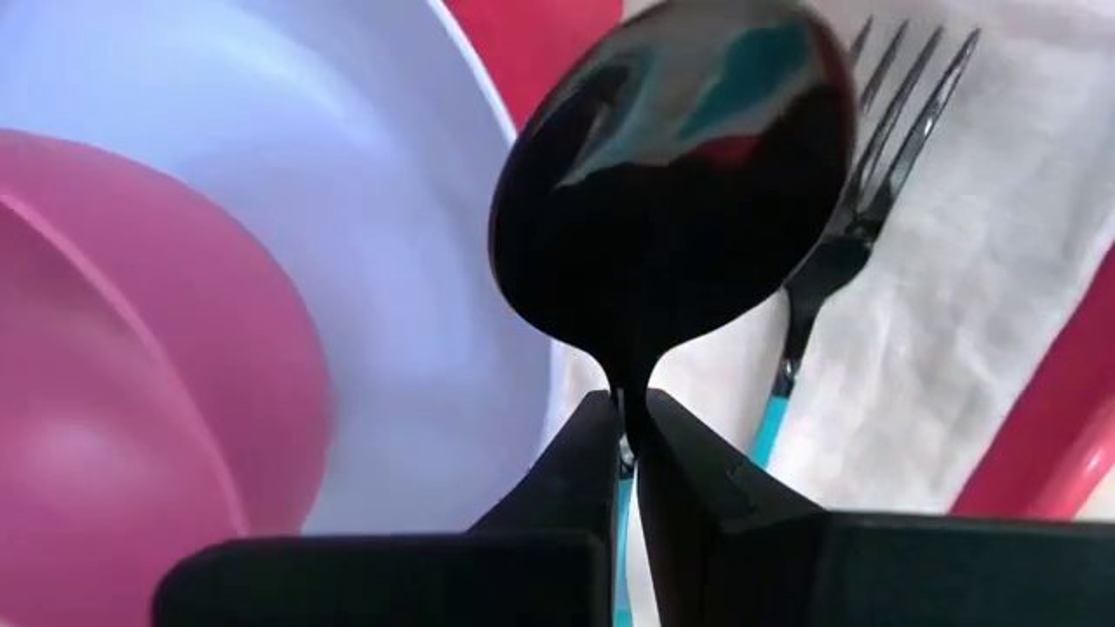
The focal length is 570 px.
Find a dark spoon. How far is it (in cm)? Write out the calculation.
Position in the image: (671, 175)
Edges: (568, 73), (788, 274)
Apparent size = sqrt((788 - 568)^2 + (274 - 73)^2) = 298 px
Real size ≈ 4.9 cm
Distance from the camera = focal length * real size / apparent size = 570 * 4.9 / 298 = 9.4 cm
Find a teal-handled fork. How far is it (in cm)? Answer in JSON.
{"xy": [837, 262], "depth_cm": 14.9}
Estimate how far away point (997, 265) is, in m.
0.136
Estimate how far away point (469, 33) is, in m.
0.157
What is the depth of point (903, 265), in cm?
14.7
